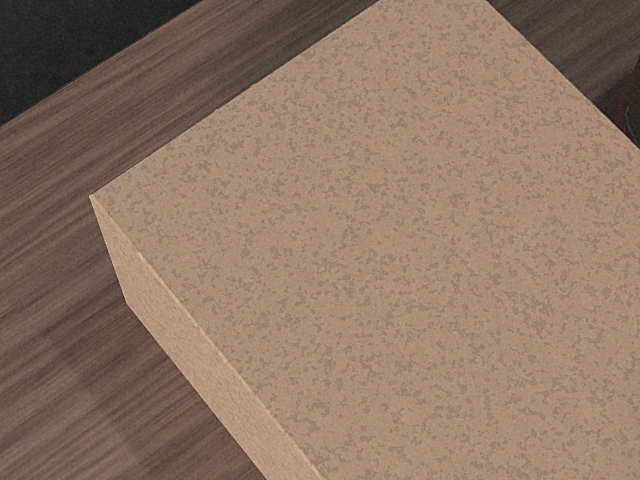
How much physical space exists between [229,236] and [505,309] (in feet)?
0.260

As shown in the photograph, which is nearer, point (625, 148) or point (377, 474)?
point (377, 474)

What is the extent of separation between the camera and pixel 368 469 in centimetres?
32.9

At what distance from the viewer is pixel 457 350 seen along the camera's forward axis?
0.343m

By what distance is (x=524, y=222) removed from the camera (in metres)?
0.359

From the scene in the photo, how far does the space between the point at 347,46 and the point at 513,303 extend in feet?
0.310

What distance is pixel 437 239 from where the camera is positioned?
1.171ft

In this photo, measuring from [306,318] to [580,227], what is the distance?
82 mm

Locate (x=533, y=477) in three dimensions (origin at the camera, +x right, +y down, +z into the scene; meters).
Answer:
(0.055, 0.061, 0.329)

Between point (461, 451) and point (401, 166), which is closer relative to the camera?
point (461, 451)

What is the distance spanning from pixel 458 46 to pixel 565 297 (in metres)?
0.086

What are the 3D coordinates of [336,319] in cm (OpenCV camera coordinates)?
(0.4, 2.2, 34.7)

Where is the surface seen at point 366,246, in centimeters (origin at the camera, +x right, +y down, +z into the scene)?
(1.3, 0.2, 35.6)

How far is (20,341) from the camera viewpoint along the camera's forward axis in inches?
17.05

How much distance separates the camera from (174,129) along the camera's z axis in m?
0.468

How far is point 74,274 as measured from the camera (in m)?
0.444

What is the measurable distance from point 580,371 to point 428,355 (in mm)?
41

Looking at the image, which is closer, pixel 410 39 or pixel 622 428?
pixel 622 428

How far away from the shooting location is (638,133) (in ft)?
1.444

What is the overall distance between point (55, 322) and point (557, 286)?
0.586ft

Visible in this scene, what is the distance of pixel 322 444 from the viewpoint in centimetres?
33.2
